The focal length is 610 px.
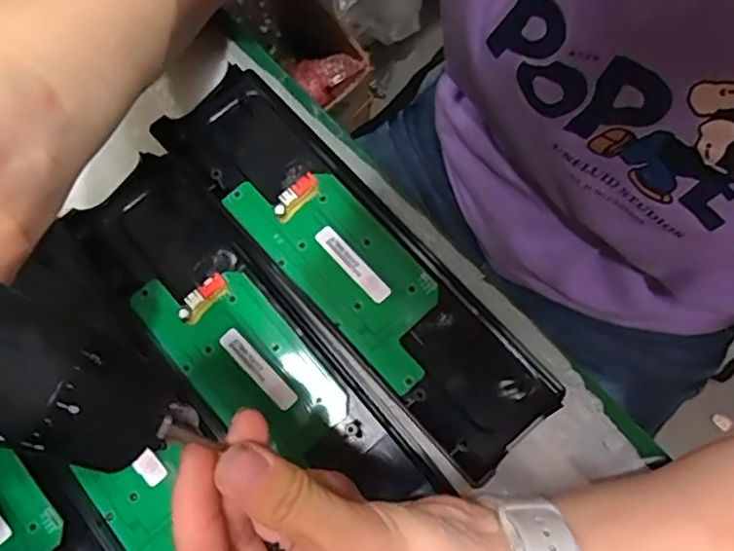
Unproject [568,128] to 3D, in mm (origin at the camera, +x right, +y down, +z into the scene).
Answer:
(97, -70, 292)

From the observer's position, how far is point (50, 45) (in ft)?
0.623

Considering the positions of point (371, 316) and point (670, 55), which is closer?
point (670, 55)

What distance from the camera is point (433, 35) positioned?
1223 millimetres

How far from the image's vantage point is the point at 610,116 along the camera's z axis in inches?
10.83

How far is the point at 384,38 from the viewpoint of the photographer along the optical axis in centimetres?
114.1

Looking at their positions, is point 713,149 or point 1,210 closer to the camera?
point 1,210

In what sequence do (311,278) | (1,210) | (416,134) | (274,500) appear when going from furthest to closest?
(416,134)
(311,278)
(274,500)
(1,210)

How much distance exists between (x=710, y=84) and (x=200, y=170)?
0.246 metres

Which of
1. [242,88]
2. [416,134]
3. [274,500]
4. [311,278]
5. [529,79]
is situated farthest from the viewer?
[416,134]

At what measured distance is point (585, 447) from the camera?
307 millimetres

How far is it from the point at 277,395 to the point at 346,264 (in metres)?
0.075

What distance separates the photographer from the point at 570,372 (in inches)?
12.47

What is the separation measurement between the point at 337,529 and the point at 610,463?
0.577 ft

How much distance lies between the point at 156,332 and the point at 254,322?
51 mm

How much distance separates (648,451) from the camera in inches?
12.13

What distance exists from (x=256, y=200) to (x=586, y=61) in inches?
6.85

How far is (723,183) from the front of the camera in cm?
25.9

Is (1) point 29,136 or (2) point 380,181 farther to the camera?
(2) point 380,181

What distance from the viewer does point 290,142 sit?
0.341m

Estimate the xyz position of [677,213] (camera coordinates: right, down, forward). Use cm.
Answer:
(14.6, -2.9, 28.8)

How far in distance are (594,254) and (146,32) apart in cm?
30.0

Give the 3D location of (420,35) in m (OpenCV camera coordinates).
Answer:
(0.106, -0.478, 1.214)
